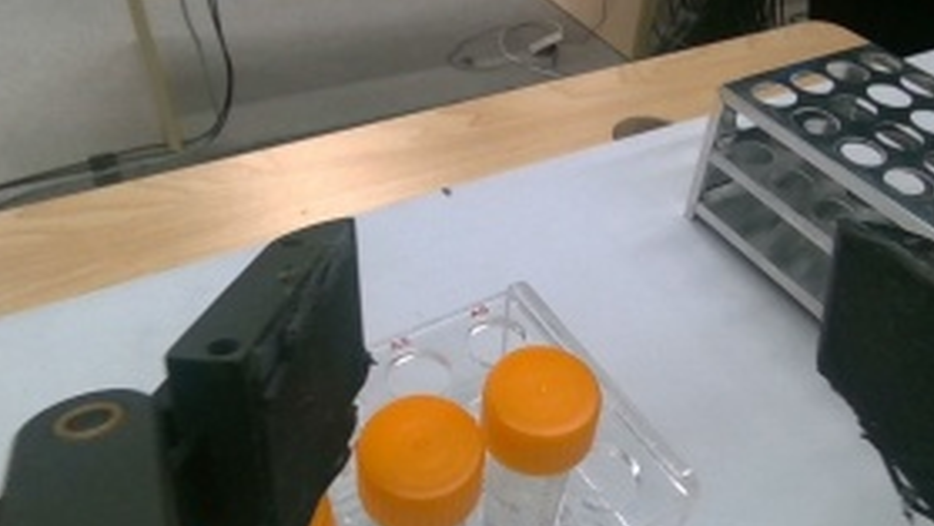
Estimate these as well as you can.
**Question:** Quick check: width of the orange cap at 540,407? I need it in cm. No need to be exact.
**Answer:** 2 cm

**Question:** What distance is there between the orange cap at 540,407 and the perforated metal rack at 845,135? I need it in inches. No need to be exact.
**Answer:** 9 in

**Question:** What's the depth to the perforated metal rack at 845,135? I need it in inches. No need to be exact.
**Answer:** 11 in

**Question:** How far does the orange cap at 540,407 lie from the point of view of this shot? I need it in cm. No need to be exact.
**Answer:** 12 cm

